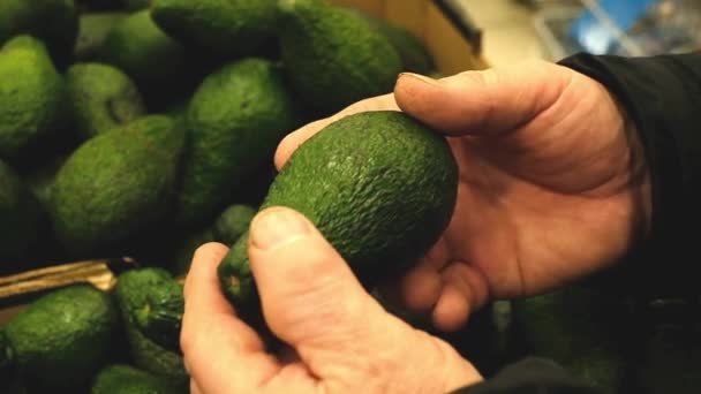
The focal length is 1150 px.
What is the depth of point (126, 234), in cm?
63.7
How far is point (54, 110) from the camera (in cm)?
67.1
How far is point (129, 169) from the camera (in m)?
0.633
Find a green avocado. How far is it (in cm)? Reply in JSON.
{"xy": [363, 196], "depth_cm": 48.2}
